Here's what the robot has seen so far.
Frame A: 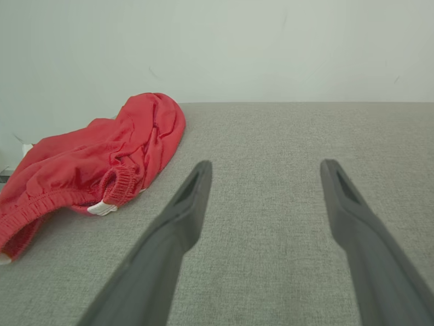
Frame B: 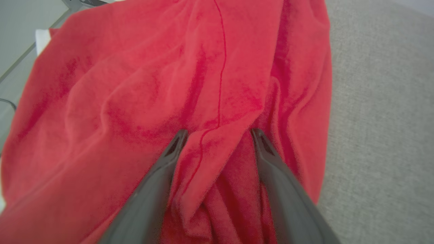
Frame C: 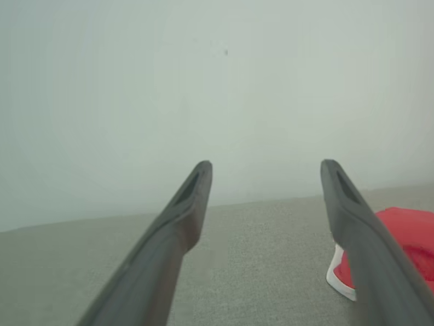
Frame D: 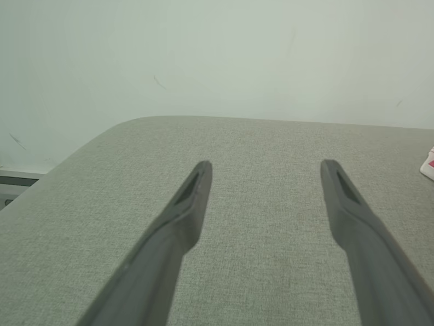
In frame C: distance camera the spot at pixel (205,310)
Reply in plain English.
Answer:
Estimated at 270 mm.
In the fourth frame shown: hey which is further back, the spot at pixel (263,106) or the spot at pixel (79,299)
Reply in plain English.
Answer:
It would be the spot at pixel (263,106).
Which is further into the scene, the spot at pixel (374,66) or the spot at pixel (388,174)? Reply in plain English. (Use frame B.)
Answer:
I think the spot at pixel (374,66).
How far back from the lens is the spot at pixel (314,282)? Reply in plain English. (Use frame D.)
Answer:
Roughly 206 mm.
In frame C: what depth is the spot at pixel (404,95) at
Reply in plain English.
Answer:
That's 553 mm.
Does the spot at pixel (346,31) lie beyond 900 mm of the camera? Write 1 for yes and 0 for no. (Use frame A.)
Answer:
0
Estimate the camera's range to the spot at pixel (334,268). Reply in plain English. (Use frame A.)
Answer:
The depth is 195 mm.
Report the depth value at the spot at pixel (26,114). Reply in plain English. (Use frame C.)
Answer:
538 mm from the camera.
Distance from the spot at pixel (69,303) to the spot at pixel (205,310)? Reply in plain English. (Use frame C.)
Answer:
It's about 145 mm.
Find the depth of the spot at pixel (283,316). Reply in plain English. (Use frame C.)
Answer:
251 mm.
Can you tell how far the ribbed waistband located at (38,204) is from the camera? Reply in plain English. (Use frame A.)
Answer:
Looks like 258 mm.
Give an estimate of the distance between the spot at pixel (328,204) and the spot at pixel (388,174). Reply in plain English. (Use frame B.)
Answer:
42 mm
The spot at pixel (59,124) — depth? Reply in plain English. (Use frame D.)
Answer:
The depth is 801 mm.
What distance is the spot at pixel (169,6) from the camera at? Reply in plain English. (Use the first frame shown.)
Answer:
It's about 594 mm away.
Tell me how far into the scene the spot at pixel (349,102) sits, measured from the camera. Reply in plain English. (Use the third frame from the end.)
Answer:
That's 105 mm.
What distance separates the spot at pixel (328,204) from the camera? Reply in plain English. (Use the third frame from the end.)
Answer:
That's 87 mm.
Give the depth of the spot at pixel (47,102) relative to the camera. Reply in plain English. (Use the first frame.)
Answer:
The depth is 785 mm.
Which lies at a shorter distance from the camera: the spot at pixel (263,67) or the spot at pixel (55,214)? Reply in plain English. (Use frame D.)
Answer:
Closer: the spot at pixel (55,214)
